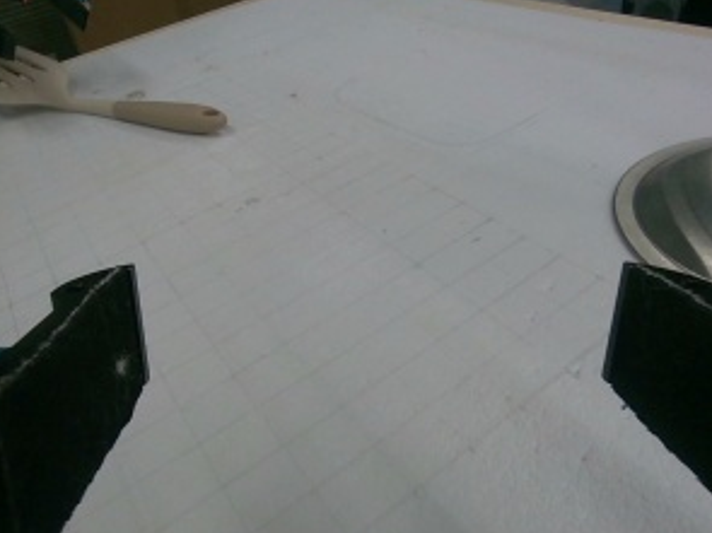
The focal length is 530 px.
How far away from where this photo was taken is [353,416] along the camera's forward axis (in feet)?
0.601

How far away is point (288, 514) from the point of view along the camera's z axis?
0.522ft

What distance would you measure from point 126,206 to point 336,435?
0.210 m

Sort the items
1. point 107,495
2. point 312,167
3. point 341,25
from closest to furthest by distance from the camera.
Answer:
1. point 107,495
2. point 312,167
3. point 341,25

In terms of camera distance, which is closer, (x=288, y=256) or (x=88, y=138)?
(x=288, y=256)

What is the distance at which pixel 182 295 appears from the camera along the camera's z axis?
24.2 cm

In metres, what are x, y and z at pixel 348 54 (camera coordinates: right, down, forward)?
(-0.007, -0.187, 0.463)

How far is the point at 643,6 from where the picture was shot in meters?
1.430

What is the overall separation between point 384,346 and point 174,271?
0.383ft

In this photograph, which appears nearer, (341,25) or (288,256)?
(288,256)

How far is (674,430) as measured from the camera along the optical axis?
83 mm

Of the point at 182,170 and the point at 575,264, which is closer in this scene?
the point at 575,264

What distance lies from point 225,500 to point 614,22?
0.459 meters

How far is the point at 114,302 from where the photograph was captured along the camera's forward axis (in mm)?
83

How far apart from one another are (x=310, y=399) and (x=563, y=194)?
0.542 feet

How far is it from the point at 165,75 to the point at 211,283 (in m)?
0.324

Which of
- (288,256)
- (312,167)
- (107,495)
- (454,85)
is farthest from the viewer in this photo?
(454,85)

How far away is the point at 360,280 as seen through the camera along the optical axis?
0.774ft

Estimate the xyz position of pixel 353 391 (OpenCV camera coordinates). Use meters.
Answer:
(-0.001, 0.046, 0.191)

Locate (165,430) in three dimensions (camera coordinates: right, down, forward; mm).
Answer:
(-70, 60, 186)

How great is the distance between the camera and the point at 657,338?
85 millimetres

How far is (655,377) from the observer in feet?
0.283

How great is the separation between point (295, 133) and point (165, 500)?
253mm
